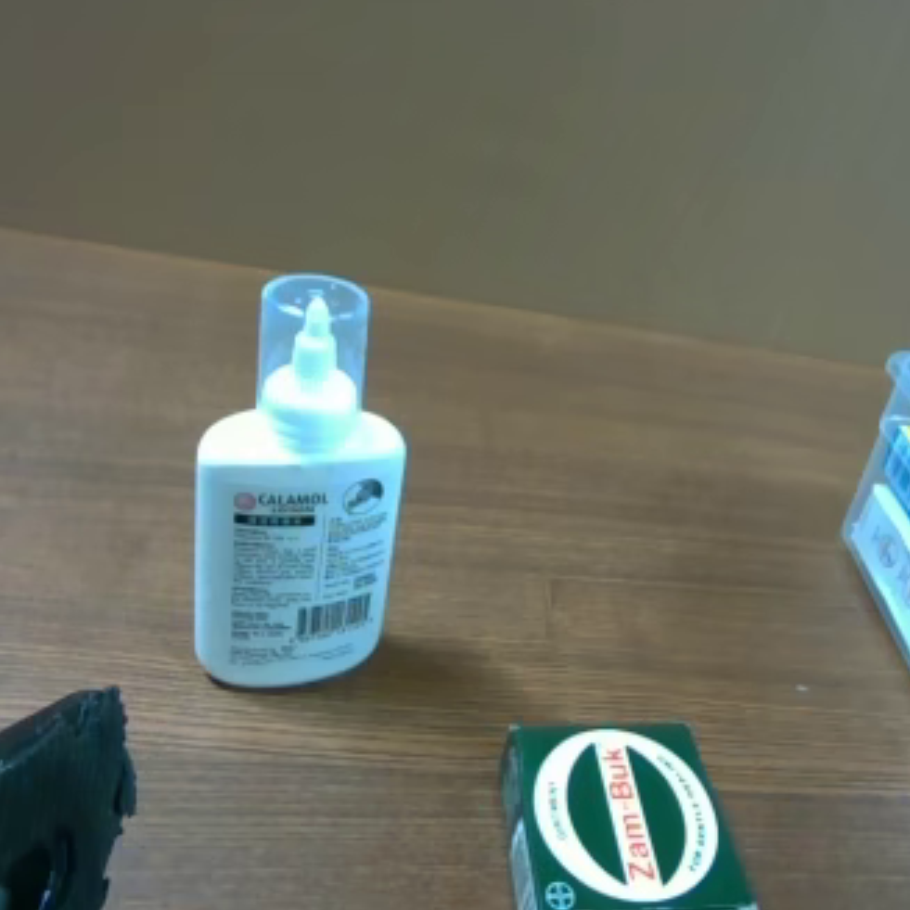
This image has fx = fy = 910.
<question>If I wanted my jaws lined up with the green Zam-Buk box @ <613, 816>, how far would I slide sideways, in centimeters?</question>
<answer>With respect to the gripper tips, the lateral displacement of the green Zam-Buk box @ <613, 816> is 1.4 centimeters right.</answer>
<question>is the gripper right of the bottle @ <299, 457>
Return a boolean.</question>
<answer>true</answer>
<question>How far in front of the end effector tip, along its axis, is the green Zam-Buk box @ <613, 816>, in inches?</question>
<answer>The along-axis distance from the fingertips to the green Zam-Buk box @ <613, 816> works out to 4.5 inches.</answer>
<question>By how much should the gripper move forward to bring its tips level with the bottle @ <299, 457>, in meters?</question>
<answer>The bottle @ <299, 457> lies ahead of the gripper tips, along the gripper axis, by 0.159 meters.</answer>
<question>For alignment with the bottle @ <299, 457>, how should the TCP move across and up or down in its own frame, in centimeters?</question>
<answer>The in-plane displacement from the gripper axis to the bottle @ <299, 457> amounts to 7.8 centimeters left and 5.4 centimeters down.</answer>
